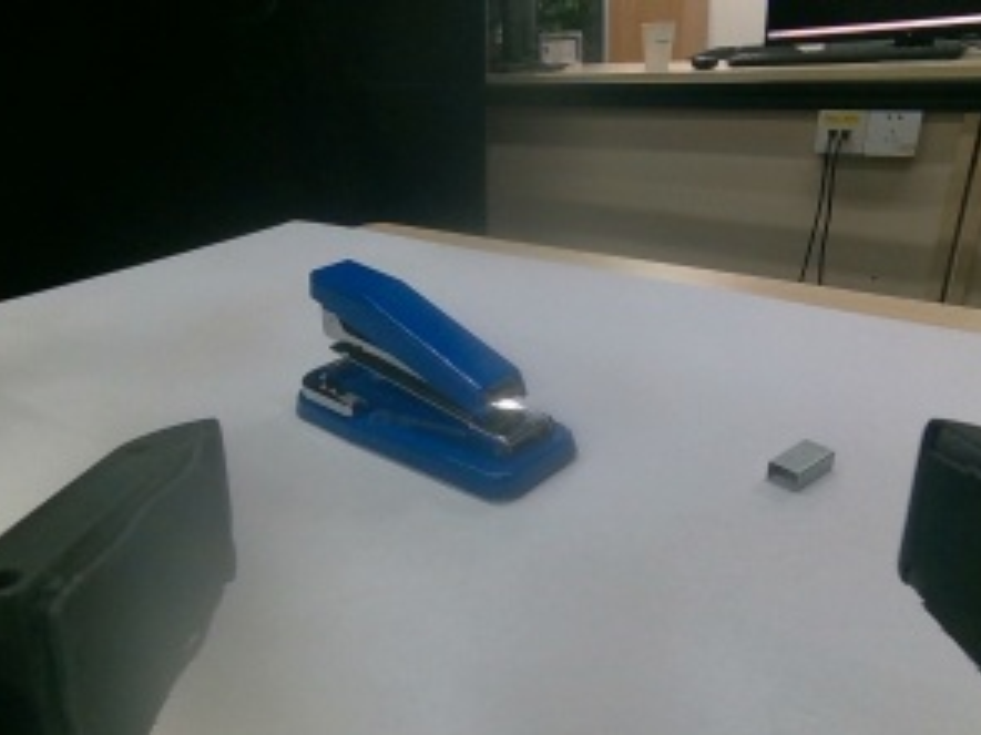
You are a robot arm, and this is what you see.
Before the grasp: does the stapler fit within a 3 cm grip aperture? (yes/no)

no

